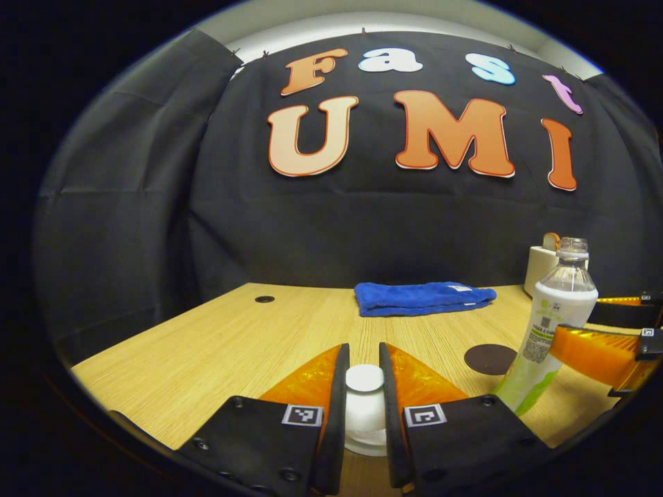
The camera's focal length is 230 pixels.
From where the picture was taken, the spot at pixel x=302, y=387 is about 9cm away.
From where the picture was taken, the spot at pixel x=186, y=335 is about 35cm away.
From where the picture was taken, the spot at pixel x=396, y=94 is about 51cm away.
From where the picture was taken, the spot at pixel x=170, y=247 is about 60cm away.
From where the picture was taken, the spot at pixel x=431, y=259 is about 58cm away.
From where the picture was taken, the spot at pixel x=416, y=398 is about 7cm away.
